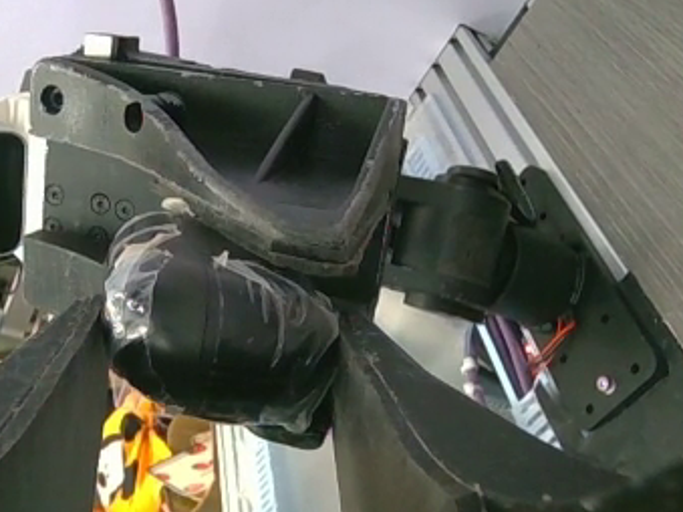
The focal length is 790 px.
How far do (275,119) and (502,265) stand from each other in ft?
1.06

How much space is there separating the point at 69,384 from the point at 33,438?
0.02m

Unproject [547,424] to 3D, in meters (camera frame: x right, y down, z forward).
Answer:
(0.132, 0.110, 0.542)

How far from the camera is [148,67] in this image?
0.21 metres

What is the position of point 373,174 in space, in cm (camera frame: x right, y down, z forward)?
(0.7, -1.8, 17.2)

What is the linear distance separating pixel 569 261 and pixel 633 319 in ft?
0.18

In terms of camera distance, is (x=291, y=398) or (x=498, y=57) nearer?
(x=291, y=398)

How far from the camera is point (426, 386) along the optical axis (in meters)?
0.10

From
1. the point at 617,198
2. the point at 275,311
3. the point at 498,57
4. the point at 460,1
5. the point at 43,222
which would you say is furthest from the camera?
the point at 460,1

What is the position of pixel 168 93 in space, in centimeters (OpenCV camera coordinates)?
(-4.6, -4.3, 20.6)

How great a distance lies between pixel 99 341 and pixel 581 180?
496 mm

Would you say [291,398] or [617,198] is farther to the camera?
[617,198]

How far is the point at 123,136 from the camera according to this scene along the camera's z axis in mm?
194

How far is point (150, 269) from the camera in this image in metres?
0.13

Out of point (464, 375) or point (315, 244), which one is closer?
point (315, 244)

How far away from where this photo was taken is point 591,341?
1.699ft

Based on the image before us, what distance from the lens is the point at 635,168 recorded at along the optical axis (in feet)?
1.75

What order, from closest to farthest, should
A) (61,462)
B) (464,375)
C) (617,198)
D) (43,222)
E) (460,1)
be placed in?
(61,462), (43,222), (617,198), (464,375), (460,1)

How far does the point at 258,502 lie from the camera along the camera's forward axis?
2.821 ft

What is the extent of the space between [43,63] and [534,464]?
18.0 cm

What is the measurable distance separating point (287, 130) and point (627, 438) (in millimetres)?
370

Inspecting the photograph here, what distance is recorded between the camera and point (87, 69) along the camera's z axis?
0.20 m

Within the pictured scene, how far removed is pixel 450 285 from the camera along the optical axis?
1.546 ft
